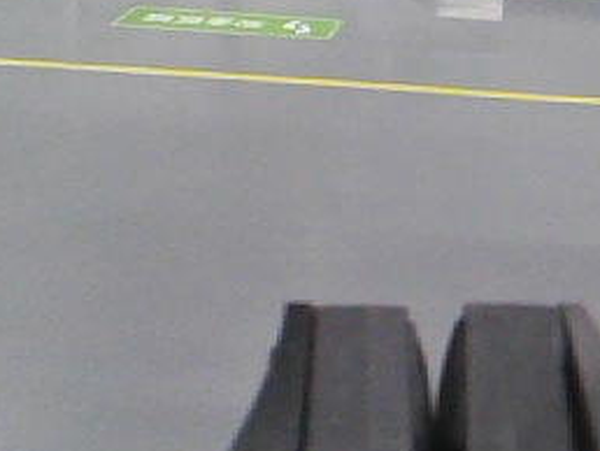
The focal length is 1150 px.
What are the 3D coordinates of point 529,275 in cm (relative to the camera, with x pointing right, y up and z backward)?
(43.4, -9.7, -219.4)

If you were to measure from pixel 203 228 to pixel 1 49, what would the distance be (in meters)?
1.506

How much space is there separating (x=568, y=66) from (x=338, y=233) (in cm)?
139.1

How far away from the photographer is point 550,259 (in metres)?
2.253

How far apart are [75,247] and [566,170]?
112.0 centimetres

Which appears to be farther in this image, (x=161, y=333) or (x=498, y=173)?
(x=498, y=173)

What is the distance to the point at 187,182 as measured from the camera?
260.7 centimetres

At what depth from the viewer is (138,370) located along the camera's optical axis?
1.912 meters

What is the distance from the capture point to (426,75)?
3.355 meters

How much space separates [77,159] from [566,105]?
4.231 ft

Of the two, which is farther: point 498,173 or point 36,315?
point 498,173

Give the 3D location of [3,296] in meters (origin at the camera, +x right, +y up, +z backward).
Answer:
(-0.517, -0.118, -2.151)

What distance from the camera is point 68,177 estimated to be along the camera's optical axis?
2641 millimetres

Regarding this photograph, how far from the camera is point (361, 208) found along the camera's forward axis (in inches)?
97.77

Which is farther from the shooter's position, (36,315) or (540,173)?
(540,173)

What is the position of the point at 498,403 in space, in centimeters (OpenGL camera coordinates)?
(1.7, -1.5, -9.9)

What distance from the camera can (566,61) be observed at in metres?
3.485

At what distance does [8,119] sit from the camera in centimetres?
299.9

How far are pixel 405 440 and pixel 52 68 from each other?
3.447 metres

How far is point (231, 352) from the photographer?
6.424 feet

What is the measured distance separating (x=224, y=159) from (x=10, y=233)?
1.810 feet
